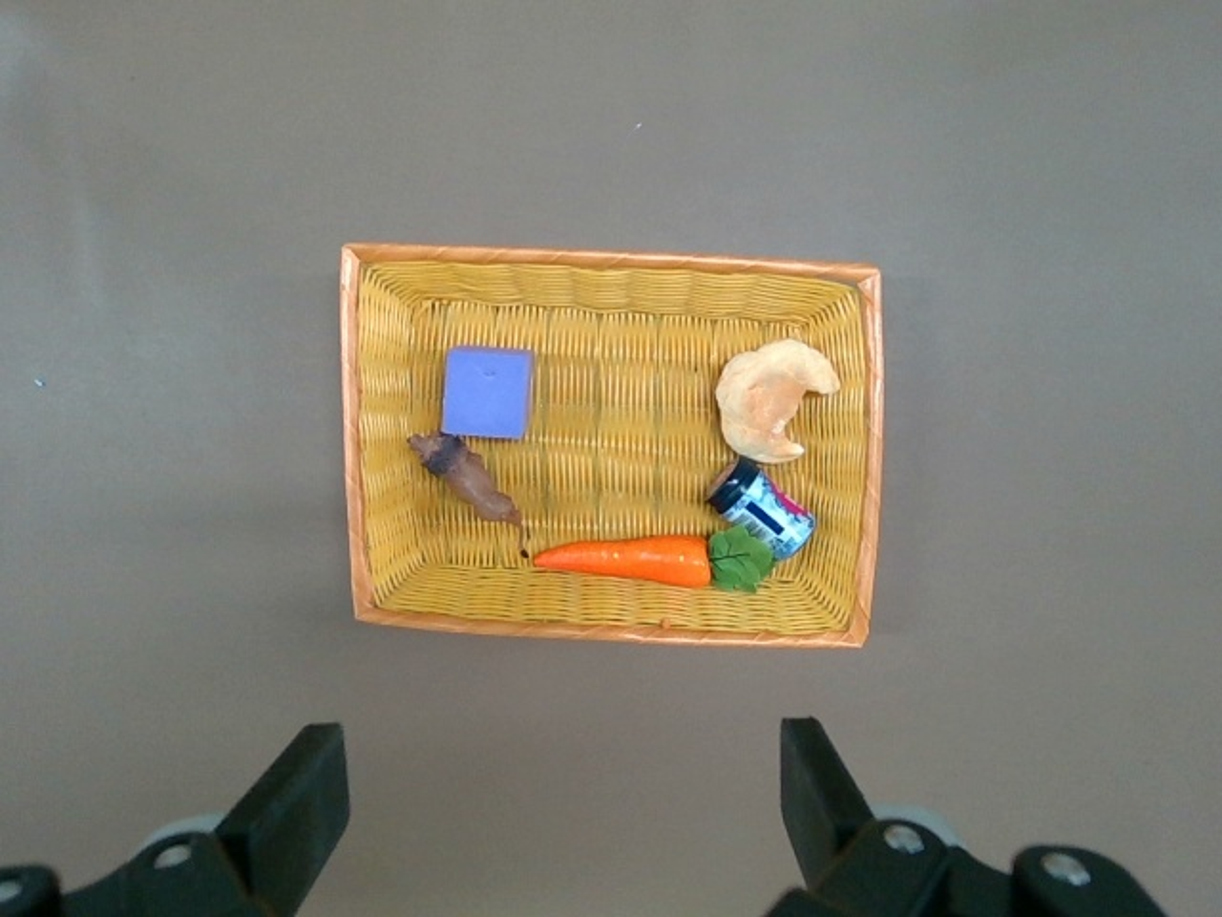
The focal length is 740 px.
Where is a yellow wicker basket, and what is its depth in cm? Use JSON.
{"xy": [634, 335], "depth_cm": 59.3}
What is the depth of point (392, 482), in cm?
58.0
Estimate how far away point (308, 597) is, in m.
0.62
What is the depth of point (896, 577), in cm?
61.1
